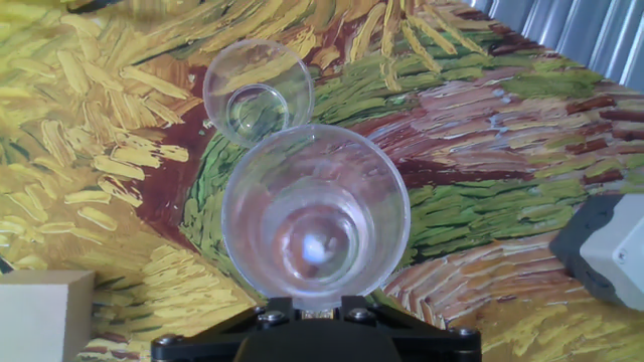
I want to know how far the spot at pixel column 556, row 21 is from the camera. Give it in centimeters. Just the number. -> 45.7
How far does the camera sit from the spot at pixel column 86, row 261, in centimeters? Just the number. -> 37.2
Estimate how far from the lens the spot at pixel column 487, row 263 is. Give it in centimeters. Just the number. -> 43.0
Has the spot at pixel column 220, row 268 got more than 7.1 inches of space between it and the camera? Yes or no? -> yes
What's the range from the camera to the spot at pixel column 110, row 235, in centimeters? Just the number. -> 37.6
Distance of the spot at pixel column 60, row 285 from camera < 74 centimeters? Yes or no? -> yes
